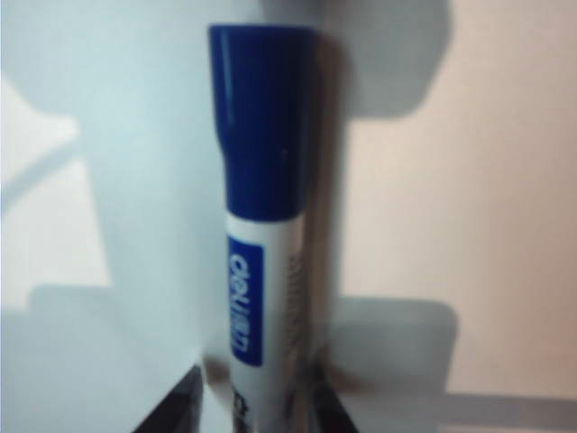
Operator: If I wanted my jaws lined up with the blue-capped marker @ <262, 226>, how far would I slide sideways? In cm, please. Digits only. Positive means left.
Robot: -0.3
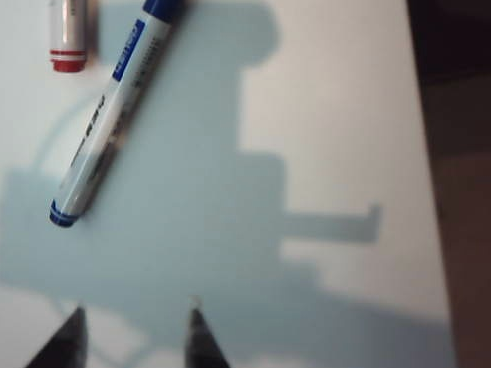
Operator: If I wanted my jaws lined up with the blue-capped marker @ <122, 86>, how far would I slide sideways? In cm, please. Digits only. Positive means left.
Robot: 1.9
